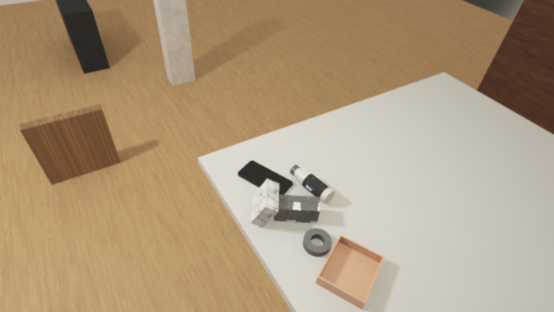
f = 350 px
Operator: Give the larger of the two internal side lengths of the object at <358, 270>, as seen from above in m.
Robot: about 0.118 m
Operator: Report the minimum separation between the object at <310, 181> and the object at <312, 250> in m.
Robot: about 0.083 m
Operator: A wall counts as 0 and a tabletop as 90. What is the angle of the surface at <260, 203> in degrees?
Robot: about 27°
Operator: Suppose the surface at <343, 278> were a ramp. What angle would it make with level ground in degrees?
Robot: about 0°
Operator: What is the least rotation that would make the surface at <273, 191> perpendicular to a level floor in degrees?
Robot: about 63°
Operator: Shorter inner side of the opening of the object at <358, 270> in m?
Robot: about 0.101 m
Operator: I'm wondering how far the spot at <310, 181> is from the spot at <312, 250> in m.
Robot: about 0.195 m
